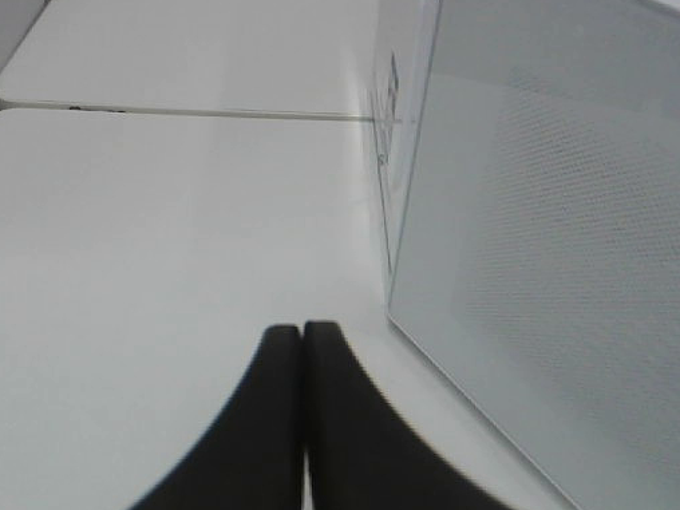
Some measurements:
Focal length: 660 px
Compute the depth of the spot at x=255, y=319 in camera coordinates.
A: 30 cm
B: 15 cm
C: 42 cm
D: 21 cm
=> C: 42 cm
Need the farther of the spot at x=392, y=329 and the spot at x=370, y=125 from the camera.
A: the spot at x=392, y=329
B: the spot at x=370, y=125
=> B: the spot at x=370, y=125
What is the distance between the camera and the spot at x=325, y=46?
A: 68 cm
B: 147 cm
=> A: 68 cm
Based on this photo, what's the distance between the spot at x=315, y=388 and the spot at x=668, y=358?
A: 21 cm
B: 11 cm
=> A: 21 cm
